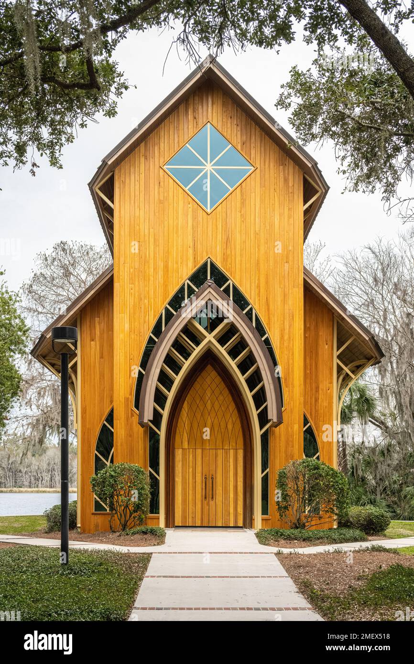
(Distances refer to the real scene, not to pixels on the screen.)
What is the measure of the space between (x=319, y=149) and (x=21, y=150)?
201 inches

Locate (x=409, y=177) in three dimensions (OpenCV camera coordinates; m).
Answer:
(3.51, -2.67, 10.99)

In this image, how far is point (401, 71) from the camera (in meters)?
7.19

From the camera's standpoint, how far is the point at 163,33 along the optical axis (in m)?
9.17

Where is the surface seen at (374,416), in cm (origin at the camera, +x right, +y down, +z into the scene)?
(712, 361, 2705)

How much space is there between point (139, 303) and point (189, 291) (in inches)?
49.7

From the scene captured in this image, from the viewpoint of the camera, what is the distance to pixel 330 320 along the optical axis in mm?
16875

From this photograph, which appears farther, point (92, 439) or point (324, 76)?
point (92, 439)

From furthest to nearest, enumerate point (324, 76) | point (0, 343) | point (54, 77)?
point (0, 343)
point (324, 76)
point (54, 77)

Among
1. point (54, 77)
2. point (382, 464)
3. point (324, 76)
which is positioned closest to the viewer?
point (54, 77)

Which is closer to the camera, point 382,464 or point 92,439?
point 92,439

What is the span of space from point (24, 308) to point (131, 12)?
23.4m

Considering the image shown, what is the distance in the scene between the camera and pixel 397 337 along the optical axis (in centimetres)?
2827

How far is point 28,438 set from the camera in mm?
28953

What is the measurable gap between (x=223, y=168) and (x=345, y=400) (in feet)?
40.8

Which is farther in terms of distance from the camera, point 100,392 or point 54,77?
point 100,392

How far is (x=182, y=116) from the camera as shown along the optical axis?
16422mm

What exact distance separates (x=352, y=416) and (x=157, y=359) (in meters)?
11.8

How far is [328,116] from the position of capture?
36.6 ft

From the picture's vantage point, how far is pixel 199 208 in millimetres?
16109

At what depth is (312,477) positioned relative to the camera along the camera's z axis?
13.9 meters

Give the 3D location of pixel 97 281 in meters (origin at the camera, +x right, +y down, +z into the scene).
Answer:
(-2.78, -1.28, 16.17)

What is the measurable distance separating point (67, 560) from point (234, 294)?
8.05 m
